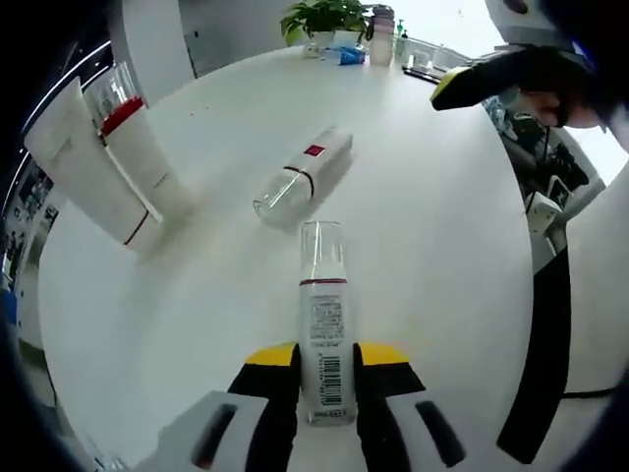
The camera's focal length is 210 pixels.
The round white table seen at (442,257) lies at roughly 14.6 cm from the camera.
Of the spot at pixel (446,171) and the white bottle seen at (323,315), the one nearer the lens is the white bottle seen at (323,315).
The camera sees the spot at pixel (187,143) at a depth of 23.8 cm.
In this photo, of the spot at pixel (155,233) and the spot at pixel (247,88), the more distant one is the spot at pixel (247,88).
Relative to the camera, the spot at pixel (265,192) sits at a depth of 15.1 cm.
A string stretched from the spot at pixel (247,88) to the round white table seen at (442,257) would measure 49.8 cm.
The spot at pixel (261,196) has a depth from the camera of 15.1 cm.
